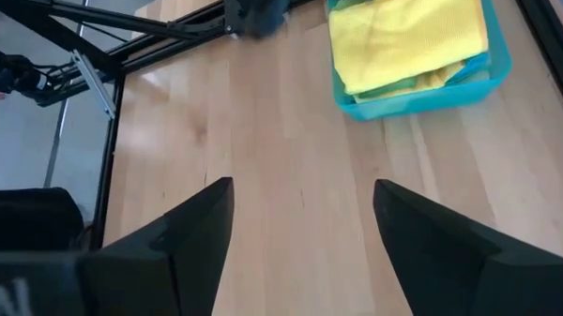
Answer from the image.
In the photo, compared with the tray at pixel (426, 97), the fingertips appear lower.
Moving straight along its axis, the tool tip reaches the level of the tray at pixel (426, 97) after 26.4 cm.
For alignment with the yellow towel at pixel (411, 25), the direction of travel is right.
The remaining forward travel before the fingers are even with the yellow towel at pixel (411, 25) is 27.4 cm.
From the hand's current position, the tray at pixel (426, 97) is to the right.
